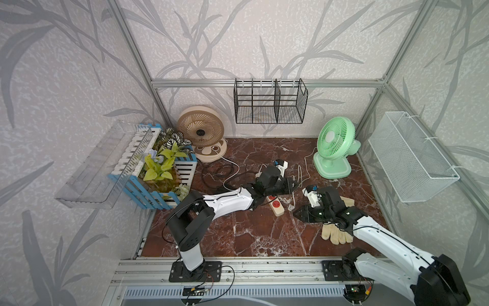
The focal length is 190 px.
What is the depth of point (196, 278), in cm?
70.6
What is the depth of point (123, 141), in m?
0.800
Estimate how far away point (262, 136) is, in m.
1.275
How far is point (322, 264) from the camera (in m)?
0.760
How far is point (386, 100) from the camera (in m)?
0.985
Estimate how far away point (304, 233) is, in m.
0.851
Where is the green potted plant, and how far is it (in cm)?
(163, 175), 75.1 cm
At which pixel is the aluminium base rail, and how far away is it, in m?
(257, 280), 0.737 m
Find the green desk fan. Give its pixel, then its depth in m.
(337, 140), 0.857 m
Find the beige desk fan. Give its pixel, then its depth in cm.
(202, 127), 93.8 cm
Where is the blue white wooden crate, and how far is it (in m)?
(153, 170), 0.756 m
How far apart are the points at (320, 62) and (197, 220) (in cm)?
88.1
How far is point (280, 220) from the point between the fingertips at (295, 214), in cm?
10.5
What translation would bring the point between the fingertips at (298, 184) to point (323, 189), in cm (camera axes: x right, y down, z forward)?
6.2, -0.4, -12.7
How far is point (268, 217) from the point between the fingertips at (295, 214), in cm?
14.7
